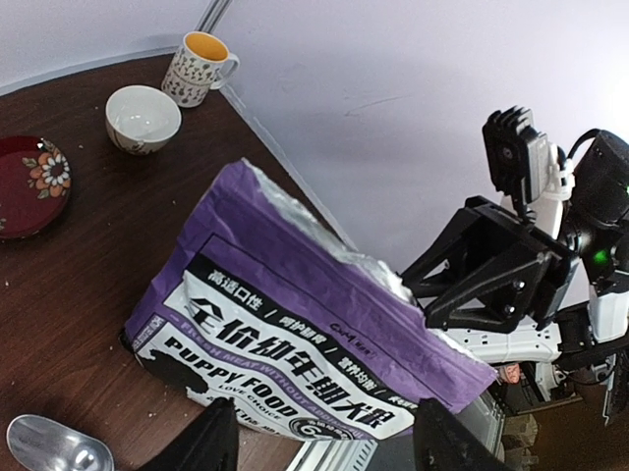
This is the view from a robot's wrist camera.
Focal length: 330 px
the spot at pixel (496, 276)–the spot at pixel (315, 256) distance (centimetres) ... 10.6
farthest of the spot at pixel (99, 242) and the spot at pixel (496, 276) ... spot at pixel (99, 242)
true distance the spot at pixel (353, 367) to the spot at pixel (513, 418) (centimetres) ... 297.9
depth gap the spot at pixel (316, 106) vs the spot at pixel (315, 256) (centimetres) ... 45.2
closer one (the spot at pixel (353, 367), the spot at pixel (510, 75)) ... spot at pixel (353, 367)
